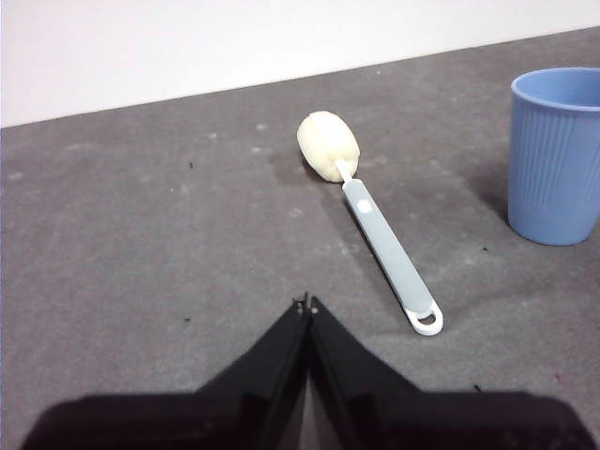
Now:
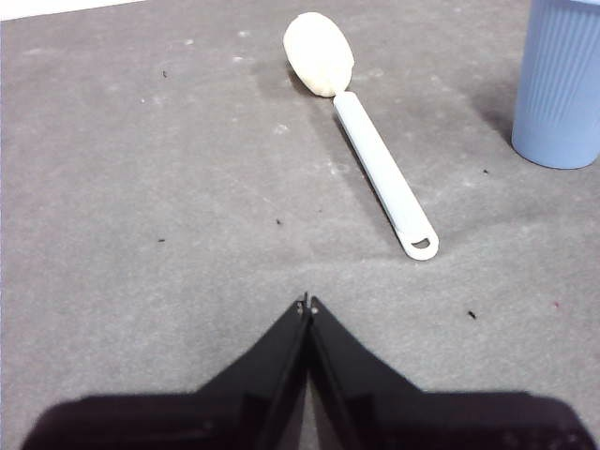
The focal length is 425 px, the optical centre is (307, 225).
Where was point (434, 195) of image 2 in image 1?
[438, 272]
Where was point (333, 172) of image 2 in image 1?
[343, 251]
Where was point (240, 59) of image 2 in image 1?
[258, 150]
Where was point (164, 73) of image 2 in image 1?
[191, 164]
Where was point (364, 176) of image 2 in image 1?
[372, 255]
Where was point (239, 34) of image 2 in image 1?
[257, 127]
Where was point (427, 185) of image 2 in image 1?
[430, 263]
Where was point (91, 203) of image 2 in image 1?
[124, 286]
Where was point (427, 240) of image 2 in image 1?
[432, 316]
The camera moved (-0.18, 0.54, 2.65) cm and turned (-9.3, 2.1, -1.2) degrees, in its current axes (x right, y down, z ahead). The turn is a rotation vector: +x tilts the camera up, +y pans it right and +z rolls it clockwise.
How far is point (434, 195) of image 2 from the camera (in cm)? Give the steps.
Match in image 1: (438, 272)
Lens distortion: small
Without the rotation = (438, 272) rotated by (9.3, -2.1, 1.2) degrees = (420, 205)
Parallax in x = 420 - 434 = -14 px
Pixels from centre = 420 - 307 = 113 px
Depth = (focal length * move right - pixels from centre * move ahead) / parallax = (425 * (-0.18) - 113 * 2.65) / (-14) = (-76.5 - 299.45) / (-14) = -375.95 / (-14) = 26.9 cm
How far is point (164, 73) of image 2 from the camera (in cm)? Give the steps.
Match in image 1: (191, 164)
Lens distortion: small
Without the rotation = (191, 164) rotated by (9.3, -2.1, 1.2) degrees = (171, 87)
Parallax in y = 87 - 73 = 14 px
Pixels from centre = 87 - 225 = -138 px
Depth = (focal length * move down - pixels from centre * move ahead) / parallax = (425 * 0.54 - (-138) * 2.65) / 14 = (229.5 - (-365.7)) / 14 = 595.2 / 14 = 42.5 cm
